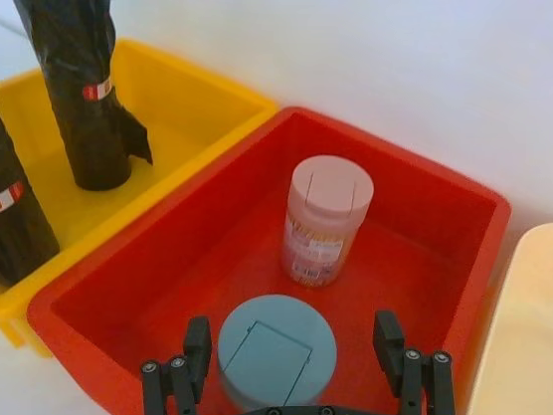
Q: Give your best guess for how wide the pink bottle is. Answer in cm.
A: about 4 cm
Q: Please tell me how long the pink bottle is. Answer in cm.
A: about 9 cm
Q: What distance separates the blue-lidded jar from the camera (cm)?
A: about 16 cm
Q: If I'm looking through this camera, how far away is the pink bottle (cm)?
A: about 22 cm
Q: distance the red bin at pixel (156, 259) and the blue-lidded jar at pixel (276, 363)
Answer in cm.
A: about 11 cm
